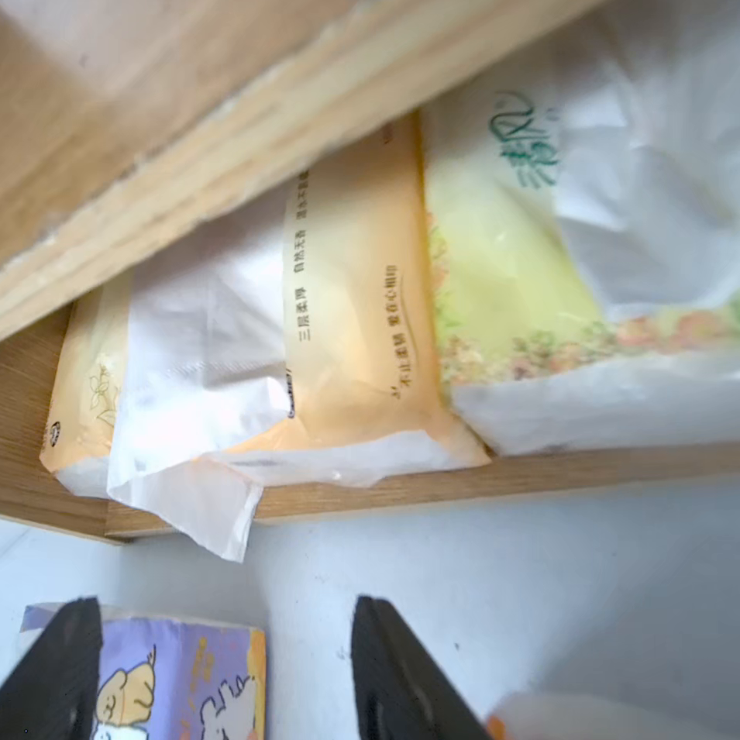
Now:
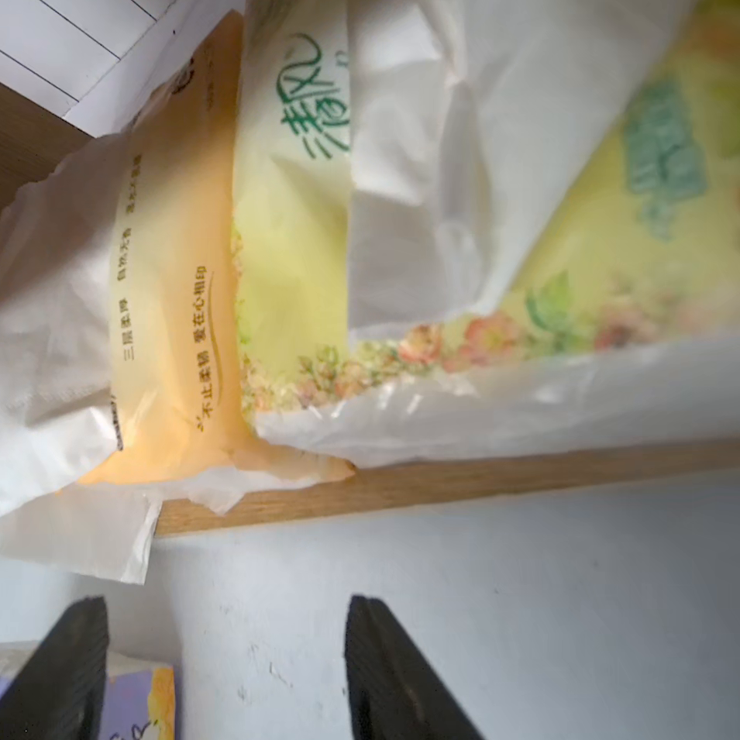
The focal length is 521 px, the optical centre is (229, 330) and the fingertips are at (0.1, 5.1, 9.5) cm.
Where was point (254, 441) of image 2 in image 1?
[445, 411]
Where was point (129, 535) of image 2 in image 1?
[231, 516]
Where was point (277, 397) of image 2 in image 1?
[489, 370]
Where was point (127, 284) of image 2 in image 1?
[306, 276]
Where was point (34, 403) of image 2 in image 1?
[207, 369]
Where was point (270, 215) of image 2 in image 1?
[486, 225]
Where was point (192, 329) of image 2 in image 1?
[385, 315]
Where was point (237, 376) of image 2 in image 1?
[437, 354]
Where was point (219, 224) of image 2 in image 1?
[410, 234]
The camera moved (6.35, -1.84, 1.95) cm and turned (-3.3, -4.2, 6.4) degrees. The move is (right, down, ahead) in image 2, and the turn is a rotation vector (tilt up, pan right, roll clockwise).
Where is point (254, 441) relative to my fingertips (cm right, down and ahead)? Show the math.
In image 1: (445, 411)
Lens distortion: small
With the camera's turn undone = (445, 411) rotated by (3.3, 4.2, -6.4) degrees = (496, 355)
Shift in x = 496 - 254 = 242 px
Pixels from centre = 496 - 229 = 267 px
Depth = (focal length × move right - pixels from centre × move ahead) / shift = (521 × 6.35 - 267 × 1.95) / 242 = (3308.35 - 520.65) / 242 = 2787.7 / 242 = 11.5 cm
Right of the camera ≈ 0.6 cm
Down from the camera ≈ 2.3 cm
From the fingertips = (right, down, depth) - fingertips = (0.6, 2.3, 11.5) - (0.1, 5.1, 9.5) = (0.5, -2.8, 2.0) cm
If I closed now, would that point be between the fingertips? no
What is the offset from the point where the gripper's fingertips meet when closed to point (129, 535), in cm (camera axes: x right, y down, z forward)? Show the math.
In image 1: (231, 516)
Lens distortion: small
With the camera's turn undone = (231, 516) rotated by (3.3, 4.2, -6.4) degrees = (288, 480)
Shift in x = 288 - 129 = 159 px
Pixels from centre = 288 - 229 = 59 px
Depth = (focal length × move right - pixels from centre × move ahead) / shift = (521 × 6.35 - 59 × 1.95) / 159 = (3308.35 - 115.05) / 159 = 3193.3 / 159 = 20.1 cm
Right of the camera ≈ -3.9 cm
Down from the camera ≈ 7.4 cm
From the fingertips = (right, down, depth) - fingertips = (-3.9, 7.4, 20.1) - (0.1, 5.1, 9.5) = (-4.0, 2.3, 10.6) cm
If I closed now, would that point be between the fingertips? no
